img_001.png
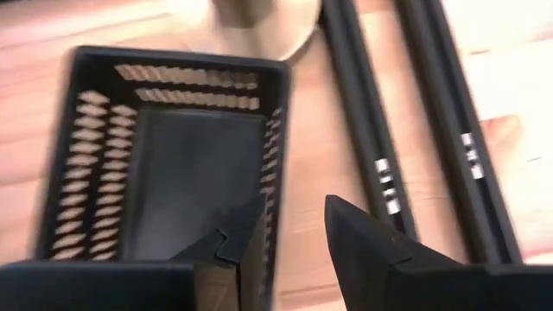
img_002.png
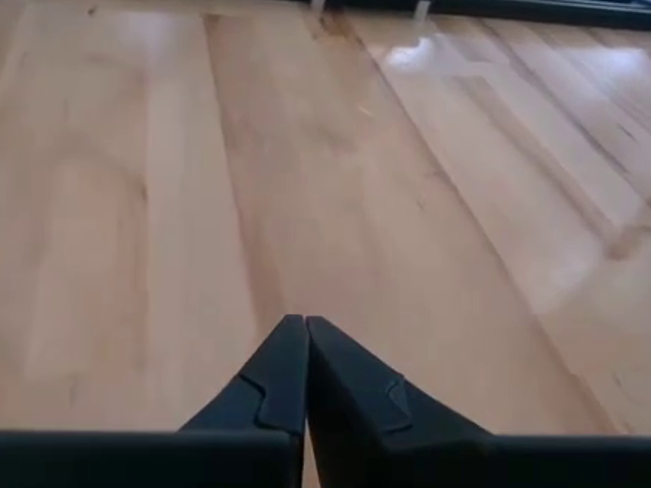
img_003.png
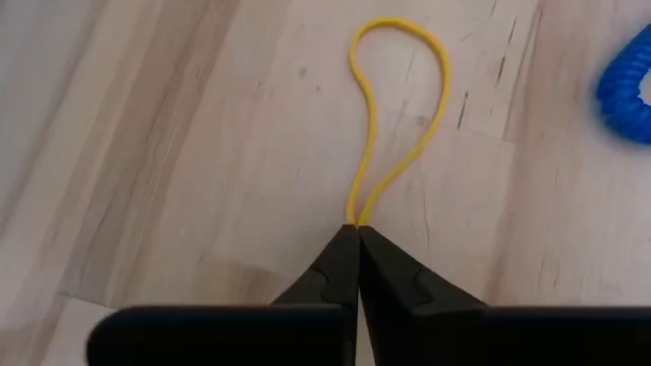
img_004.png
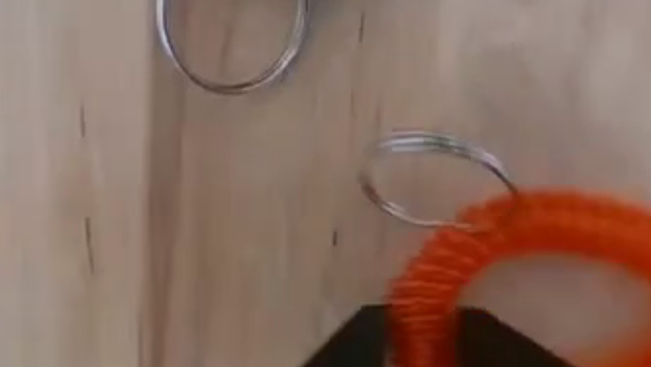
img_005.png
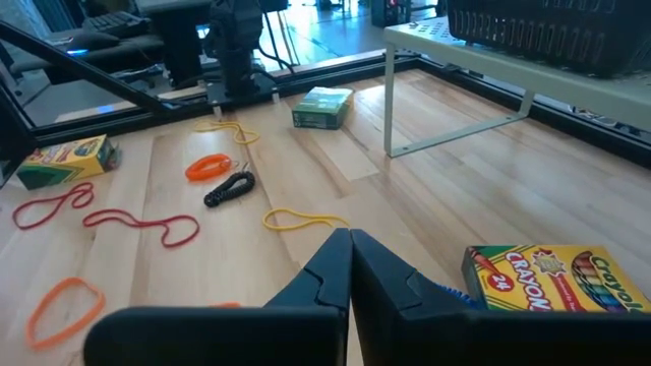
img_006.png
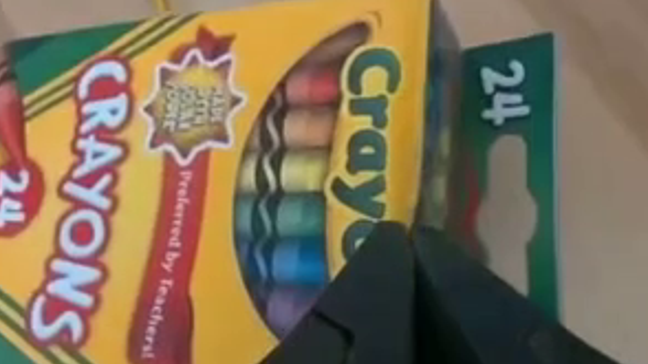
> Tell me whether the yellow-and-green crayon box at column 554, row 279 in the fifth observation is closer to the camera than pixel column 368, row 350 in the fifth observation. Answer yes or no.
no
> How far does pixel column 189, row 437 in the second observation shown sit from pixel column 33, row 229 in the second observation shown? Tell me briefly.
Just about 22.0 centimetres.
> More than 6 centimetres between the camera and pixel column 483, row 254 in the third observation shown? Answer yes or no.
yes
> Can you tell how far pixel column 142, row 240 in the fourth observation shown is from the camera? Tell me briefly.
It's 10.6 centimetres away.
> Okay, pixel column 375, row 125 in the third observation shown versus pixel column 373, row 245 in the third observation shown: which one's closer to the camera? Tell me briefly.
It's pixel column 373, row 245 in the third observation shown.
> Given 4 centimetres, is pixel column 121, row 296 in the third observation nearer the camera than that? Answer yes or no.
no
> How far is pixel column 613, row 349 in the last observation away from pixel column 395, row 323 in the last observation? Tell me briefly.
That's roughly 9.7 centimetres.
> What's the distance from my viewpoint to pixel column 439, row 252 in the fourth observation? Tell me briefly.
Somewhere near 9.8 centimetres.
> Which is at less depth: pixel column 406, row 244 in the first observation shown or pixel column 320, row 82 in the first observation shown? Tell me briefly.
Closer: pixel column 406, row 244 in the first observation shown
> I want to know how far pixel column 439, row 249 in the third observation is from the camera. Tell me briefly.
I'd say 10.7 centimetres.
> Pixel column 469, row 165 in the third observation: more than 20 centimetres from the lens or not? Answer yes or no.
no
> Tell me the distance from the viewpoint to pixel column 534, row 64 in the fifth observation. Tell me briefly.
Close to 20.3 centimetres.
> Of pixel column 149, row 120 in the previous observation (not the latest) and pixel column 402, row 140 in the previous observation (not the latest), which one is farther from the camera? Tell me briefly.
Pixel column 149, row 120 in the previous observation (not the latest) lies farther out.
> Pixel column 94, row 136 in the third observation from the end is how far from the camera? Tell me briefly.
Approximately 10.5 centimetres.
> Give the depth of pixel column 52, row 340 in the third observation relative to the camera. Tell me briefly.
10.4 centimetres, roughly.
